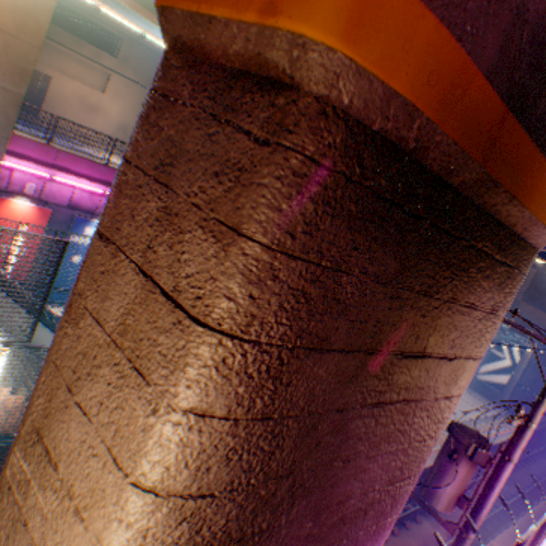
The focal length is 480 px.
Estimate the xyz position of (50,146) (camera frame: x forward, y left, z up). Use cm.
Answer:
(2208, 901, 525)

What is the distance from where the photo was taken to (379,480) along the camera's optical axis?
140 inches

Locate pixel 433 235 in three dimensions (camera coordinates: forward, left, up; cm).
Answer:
(257, -90, 21)

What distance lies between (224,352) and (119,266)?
849mm

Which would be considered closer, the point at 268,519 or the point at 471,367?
the point at 268,519

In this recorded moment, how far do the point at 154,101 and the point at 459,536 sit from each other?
33.0 feet

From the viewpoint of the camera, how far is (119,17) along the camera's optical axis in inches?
1049

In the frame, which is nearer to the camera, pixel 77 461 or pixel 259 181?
pixel 259 181

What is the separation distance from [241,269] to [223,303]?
16 cm

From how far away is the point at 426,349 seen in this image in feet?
10.2

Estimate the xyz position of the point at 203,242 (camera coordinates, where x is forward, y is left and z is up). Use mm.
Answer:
(2151, 278, 127)

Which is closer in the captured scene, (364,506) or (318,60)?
(318,60)

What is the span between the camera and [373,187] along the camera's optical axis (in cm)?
210

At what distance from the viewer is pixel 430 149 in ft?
7.18

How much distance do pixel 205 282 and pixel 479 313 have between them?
2271 mm

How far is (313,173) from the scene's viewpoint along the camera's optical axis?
6.39 ft

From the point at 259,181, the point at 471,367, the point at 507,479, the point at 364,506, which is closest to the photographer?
the point at 259,181

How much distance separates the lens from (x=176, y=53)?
2.57 meters

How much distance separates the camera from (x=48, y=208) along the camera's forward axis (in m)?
22.9

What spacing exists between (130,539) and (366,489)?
1.82m

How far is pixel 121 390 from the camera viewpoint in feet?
7.92

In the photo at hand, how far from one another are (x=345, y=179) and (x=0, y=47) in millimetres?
17439

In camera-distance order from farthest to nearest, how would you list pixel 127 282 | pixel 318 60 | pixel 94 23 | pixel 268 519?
pixel 94 23
pixel 268 519
pixel 127 282
pixel 318 60
